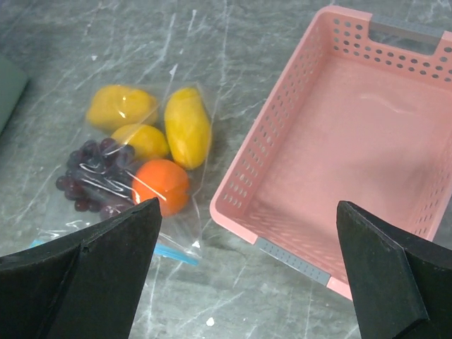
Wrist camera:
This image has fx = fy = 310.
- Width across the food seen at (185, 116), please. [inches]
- approximately 2.4 in
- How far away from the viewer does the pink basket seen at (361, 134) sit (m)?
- approximately 0.400 m
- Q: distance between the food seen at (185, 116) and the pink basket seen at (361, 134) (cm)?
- approximately 23.7 cm
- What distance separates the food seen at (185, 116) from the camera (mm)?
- approximately 417 mm
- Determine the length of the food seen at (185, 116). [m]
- approximately 0.115 m
